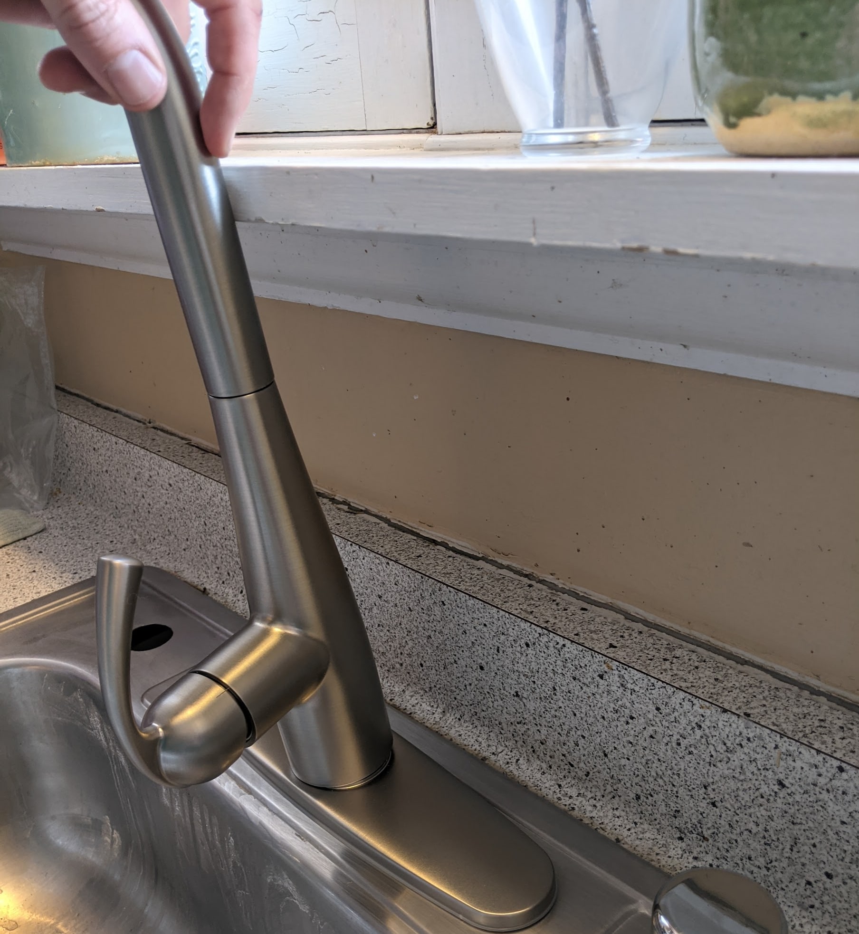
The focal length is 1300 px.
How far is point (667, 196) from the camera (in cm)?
44.8
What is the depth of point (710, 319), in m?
0.611
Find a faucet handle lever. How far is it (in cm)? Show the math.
Location: (200, 693)
Edge pixels: (99, 658), (286, 712)
Apparent span = √((286 - 99)² + (712 - 658)²) = 195 px
True span ≈ 9.0 cm
Depth = focal length · true span / apparent span = 1300 · 9.0 / 195 = 60.0 cm
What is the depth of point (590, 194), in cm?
46.8
